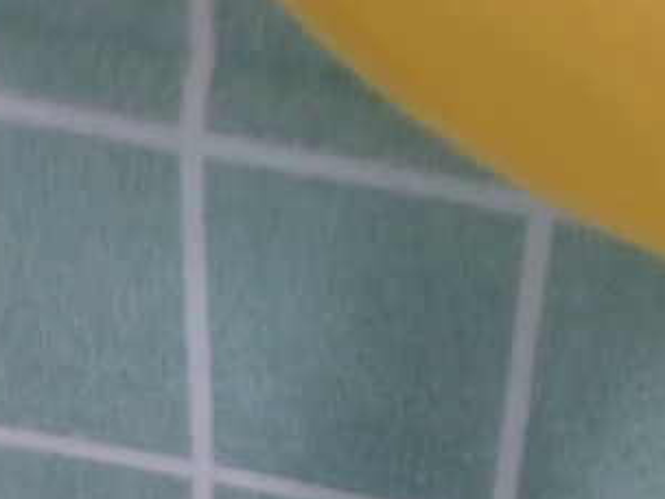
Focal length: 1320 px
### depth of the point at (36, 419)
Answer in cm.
22.1 centimeters

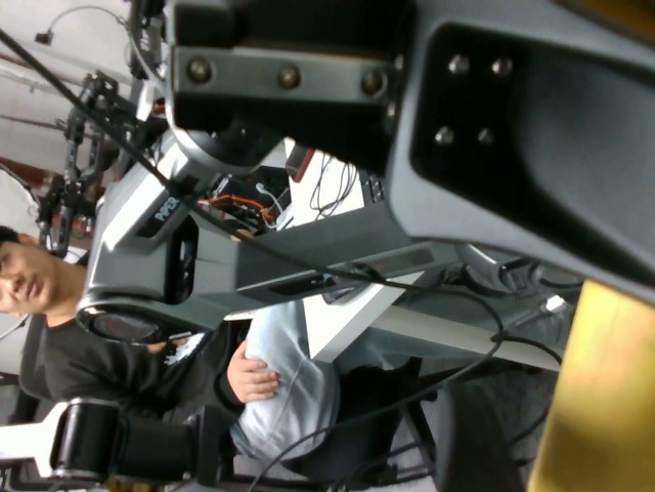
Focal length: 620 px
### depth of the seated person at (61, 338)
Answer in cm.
126.1 centimeters

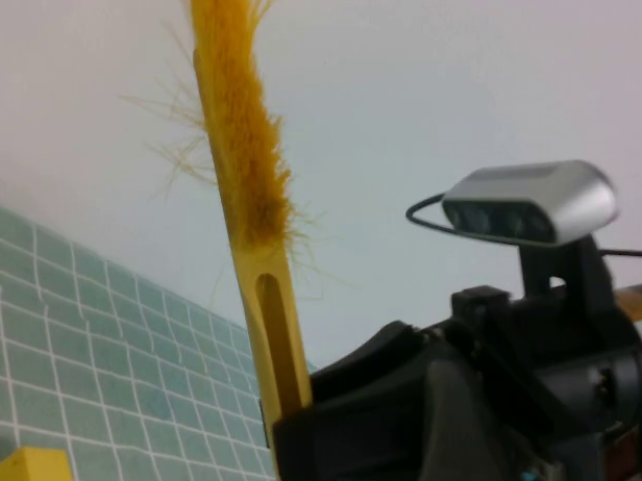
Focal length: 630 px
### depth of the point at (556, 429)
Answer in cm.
23.0 centimeters

